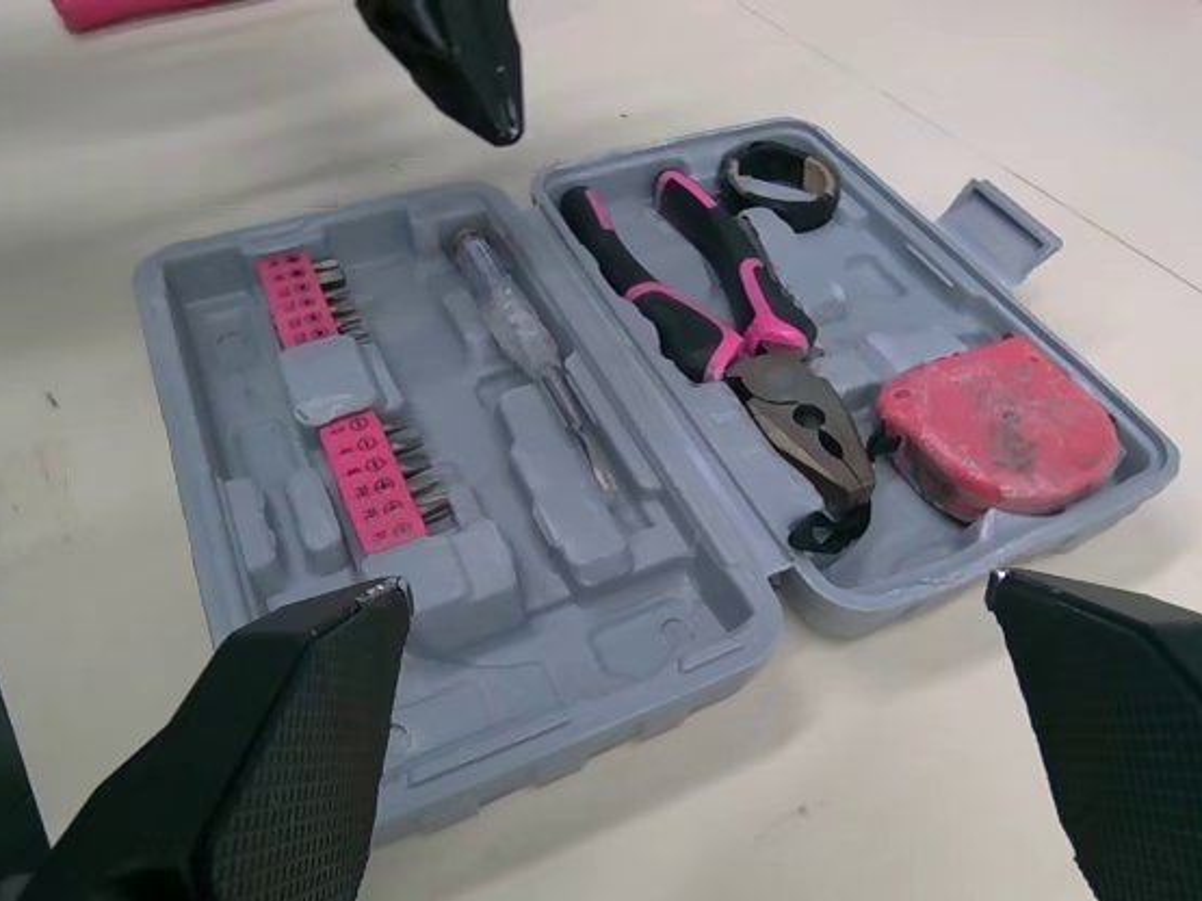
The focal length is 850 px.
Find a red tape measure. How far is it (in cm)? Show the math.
Pixel: (999, 425)
Opposite edges: (896, 467), (1101, 403)
Size in pixels = √((1101 − 896)² + (467 − 403)²) = 215 px
True size ≈ 6.3 cm
Depth = focal length × true size ÷ size in pixels = 850 × 6.3 ÷ 215 = 24.9 cm
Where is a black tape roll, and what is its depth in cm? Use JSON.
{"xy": [782, 183], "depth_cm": 32.0}
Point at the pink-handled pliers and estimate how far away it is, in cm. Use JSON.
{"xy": [776, 388], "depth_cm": 24.4}
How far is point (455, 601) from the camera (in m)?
0.196
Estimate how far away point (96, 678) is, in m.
0.195
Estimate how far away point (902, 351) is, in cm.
25.7
